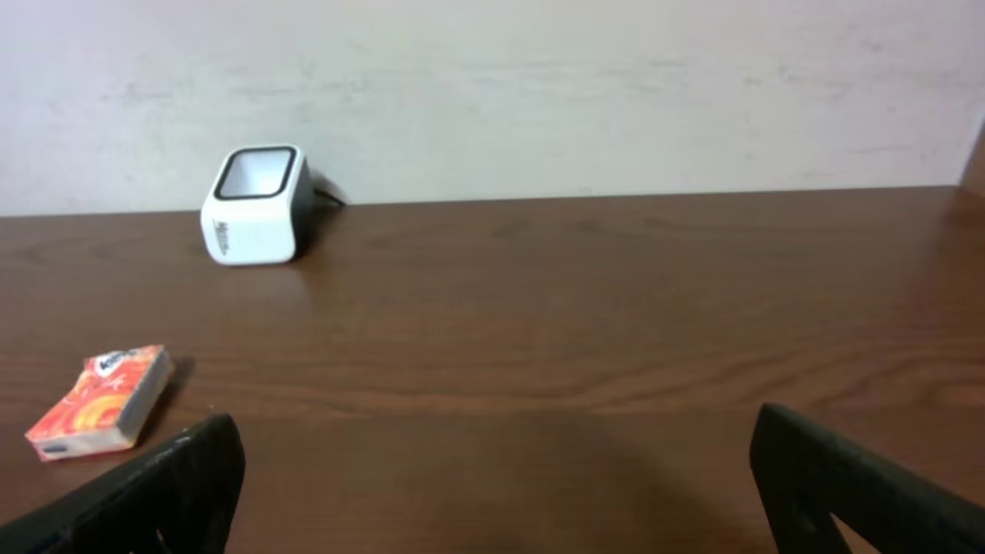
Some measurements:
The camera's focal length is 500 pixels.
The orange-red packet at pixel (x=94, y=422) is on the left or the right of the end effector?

left

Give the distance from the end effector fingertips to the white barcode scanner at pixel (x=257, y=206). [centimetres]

45

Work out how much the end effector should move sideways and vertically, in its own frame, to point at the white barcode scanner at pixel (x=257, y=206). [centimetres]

22 to the left, then 7 down

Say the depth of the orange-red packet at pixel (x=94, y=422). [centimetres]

29

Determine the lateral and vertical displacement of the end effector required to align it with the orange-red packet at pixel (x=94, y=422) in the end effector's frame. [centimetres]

23 to the left, then 13 down

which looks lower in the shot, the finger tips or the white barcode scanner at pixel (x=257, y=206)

the finger tips

